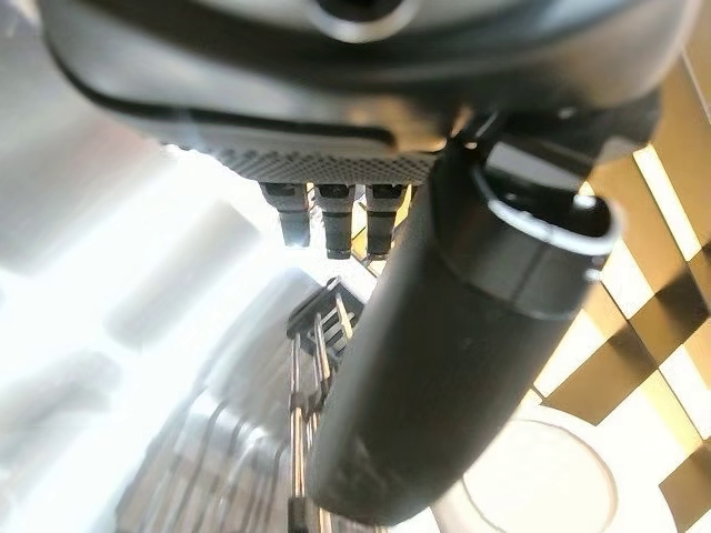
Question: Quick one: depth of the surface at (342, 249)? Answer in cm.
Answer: Around 16.1 centimetres.

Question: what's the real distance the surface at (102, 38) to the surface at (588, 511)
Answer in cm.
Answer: Around 36.7 centimetres.

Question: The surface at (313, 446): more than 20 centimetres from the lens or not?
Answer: No.

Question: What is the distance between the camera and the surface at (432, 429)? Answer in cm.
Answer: Around 6.7 centimetres.

